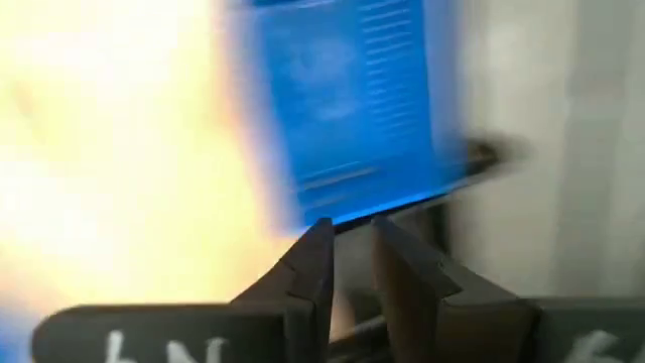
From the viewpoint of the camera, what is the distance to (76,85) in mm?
202

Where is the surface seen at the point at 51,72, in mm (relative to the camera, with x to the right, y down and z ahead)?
(-164, -67, 196)

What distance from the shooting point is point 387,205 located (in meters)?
0.230

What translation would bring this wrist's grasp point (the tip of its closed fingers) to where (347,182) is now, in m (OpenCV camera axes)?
(0.009, -0.019, 0.144)

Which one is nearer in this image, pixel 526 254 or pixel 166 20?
pixel 166 20

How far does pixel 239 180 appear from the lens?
0.805ft

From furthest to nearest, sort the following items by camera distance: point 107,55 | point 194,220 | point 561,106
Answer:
point 561,106 > point 194,220 > point 107,55

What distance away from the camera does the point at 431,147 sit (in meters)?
0.257

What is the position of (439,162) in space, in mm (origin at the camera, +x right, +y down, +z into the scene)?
(91, -15, 251)

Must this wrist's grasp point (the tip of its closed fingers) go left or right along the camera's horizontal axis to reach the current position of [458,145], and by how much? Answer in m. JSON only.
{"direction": "right", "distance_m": 0.099}

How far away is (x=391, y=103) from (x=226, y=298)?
0.678 ft

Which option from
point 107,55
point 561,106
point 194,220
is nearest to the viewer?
point 107,55

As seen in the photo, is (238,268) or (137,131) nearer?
(137,131)

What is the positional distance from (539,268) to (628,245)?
13.1cm

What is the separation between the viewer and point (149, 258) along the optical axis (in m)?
0.245

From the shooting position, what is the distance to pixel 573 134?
0.318 meters

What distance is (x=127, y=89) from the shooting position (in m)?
0.209

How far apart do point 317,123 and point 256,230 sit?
9.7 cm

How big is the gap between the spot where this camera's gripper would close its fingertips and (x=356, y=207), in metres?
0.122

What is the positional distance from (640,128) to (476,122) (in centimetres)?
20.6

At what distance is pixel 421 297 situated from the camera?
0.066m

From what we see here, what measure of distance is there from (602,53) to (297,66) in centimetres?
28.7

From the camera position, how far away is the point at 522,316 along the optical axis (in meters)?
0.039

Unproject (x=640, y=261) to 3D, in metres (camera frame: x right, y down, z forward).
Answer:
(0.399, 0.099, 0.406)

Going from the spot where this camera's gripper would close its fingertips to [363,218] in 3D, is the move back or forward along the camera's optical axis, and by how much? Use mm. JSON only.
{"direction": "forward", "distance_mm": 118}

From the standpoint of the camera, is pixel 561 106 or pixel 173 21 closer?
pixel 173 21
